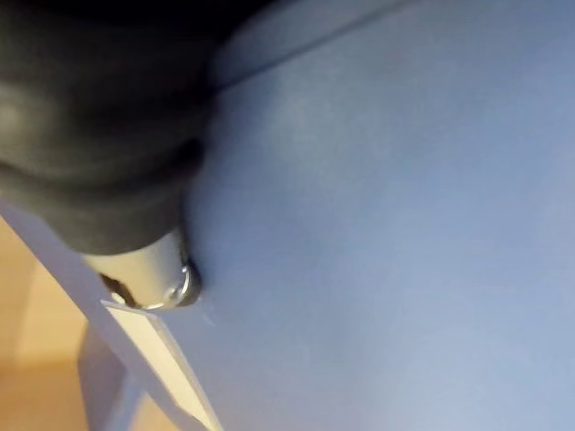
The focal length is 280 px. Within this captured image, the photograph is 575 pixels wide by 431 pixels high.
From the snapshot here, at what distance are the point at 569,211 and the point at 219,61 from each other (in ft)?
0.22

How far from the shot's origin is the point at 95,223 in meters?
0.07

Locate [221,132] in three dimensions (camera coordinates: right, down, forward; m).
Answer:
(-0.016, -0.020, 0.071)

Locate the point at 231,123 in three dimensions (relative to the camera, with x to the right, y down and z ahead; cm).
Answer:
(-1.3, -2.2, 6.9)

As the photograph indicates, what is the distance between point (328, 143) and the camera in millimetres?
59

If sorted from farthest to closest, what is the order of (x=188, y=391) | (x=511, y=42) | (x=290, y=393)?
1. (x=188, y=391)
2. (x=290, y=393)
3. (x=511, y=42)

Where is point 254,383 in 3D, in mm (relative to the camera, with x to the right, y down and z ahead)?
(-15, 74, 123)

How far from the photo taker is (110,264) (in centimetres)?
8.6

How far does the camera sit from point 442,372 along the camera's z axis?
7.0 centimetres

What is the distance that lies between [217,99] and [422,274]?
6.1 cm

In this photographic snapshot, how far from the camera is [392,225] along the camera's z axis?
0.06m

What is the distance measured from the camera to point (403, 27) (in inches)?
1.77

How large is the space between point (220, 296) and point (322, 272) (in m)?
0.05

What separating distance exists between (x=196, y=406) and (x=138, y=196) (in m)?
0.16

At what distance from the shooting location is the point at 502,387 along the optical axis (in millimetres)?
63

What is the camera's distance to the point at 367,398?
0.296 ft

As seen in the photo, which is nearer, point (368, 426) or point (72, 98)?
point (72, 98)

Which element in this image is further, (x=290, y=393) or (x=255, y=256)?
(x=290, y=393)

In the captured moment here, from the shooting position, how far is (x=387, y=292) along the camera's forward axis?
6.8cm

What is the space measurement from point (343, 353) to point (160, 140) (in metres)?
0.08

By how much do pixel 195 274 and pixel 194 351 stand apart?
5.6 centimetres

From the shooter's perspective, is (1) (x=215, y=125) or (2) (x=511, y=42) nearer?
(2) (x=511, y=42)

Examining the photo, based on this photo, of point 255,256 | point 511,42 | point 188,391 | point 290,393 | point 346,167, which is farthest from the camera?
point 188,391
